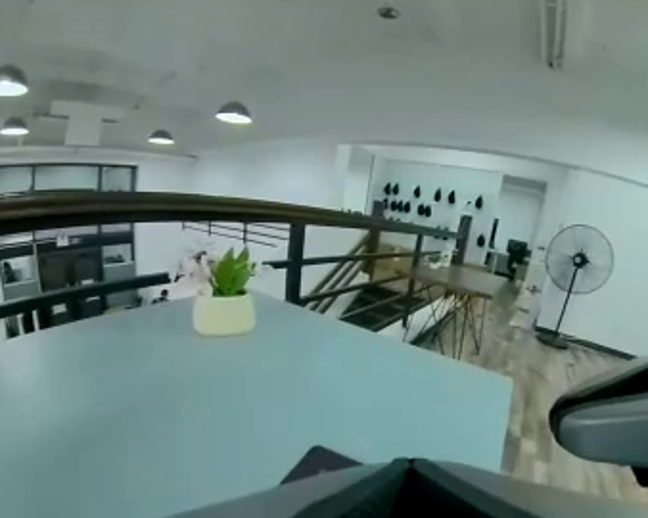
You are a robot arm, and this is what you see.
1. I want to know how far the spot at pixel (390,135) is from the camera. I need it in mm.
4033 mm.
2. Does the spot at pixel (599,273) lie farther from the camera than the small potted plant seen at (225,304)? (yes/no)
Yes.
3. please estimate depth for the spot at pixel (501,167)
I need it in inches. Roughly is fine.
173 in.
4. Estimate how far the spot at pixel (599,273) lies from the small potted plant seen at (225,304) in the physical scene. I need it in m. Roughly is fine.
3.54 m.
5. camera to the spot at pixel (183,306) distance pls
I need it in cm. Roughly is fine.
71 cm.
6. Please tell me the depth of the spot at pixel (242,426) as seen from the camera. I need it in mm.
317 mm.
